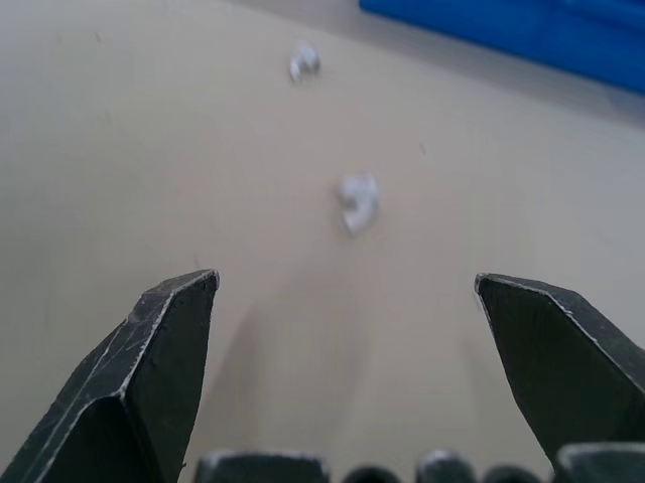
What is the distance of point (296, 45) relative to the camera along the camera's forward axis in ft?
0.834

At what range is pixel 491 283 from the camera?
92 mm

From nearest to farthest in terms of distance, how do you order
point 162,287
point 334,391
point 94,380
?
point 94,380 → point 162,287 → point 334,391

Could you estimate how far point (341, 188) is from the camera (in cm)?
17.0

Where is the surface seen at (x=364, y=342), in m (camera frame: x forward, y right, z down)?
(0.123, 0.013, 0.031)

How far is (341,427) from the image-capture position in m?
0.105

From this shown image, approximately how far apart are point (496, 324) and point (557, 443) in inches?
1.07

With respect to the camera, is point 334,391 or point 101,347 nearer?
point 101,347

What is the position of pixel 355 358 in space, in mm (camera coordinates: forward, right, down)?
(119, 9, 35)

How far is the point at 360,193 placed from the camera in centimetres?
17.0

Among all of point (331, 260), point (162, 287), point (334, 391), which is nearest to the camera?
point (162, 287)

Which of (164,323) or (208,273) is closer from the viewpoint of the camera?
(164,323)

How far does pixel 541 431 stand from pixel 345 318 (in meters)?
0.064

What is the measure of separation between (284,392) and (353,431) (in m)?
0.021

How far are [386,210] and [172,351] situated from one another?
4.49 inches

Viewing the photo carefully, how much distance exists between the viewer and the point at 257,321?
0.121 meters

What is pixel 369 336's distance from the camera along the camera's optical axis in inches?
4.89

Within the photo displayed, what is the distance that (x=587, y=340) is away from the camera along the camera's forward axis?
2.58 inches

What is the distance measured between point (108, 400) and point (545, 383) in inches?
3.04

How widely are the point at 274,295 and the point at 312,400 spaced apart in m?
0.035

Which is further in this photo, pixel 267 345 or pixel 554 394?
pixel 267 345

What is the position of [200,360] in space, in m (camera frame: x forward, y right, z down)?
(0.085, -0.027, 0.026)

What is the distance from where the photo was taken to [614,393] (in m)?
0.061
